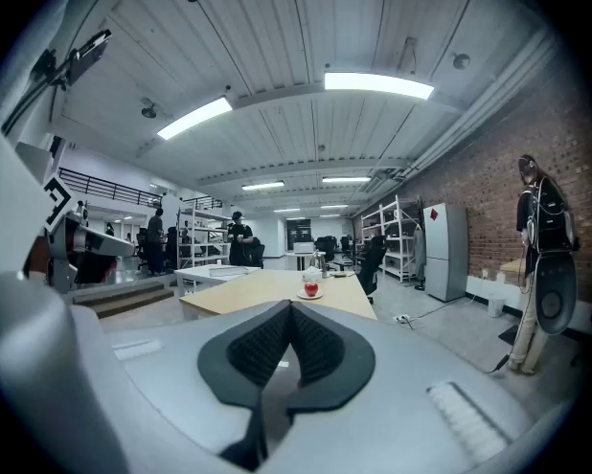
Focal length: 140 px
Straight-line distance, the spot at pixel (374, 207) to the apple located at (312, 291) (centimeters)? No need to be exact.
523 centimeters
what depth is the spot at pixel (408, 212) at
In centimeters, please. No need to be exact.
322 centimeters
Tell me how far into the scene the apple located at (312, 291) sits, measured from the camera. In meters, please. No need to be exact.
0.77 meters
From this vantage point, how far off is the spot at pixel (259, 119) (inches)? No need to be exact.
69 inches
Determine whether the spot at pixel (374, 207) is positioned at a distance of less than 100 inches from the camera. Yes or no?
No
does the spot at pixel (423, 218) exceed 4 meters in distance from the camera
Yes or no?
No
